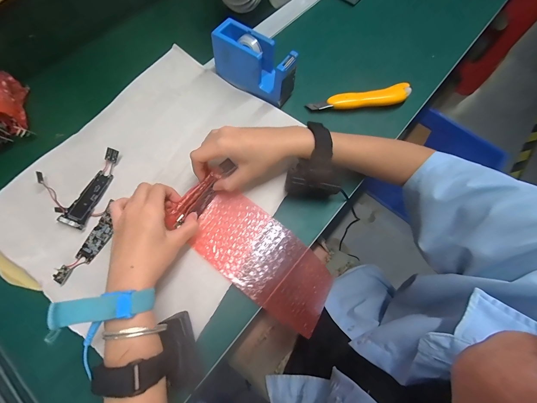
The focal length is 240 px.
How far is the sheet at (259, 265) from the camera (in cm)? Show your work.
Endpoints: (168, 202), (315, 326)
Actual size ≈ 26.5 cm
Apparent size = √((315 − 168)² + (326 − 202)²) = 192 px
Distance from the camera = focal length × actual size / apparent size = 240 × 26.5 / 192 = 33.1 cm
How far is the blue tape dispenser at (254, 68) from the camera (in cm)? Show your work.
Endpoints: (211, 40), (294, 82)
Actual size ≈ 14.9 cm
Apparent size = √((294 − 211)² + (82 − 40)²) = 93 px
Distance from the camera = focal length × actual size / apparent size = 240 × 14.9 / 93 = 38.5 cm
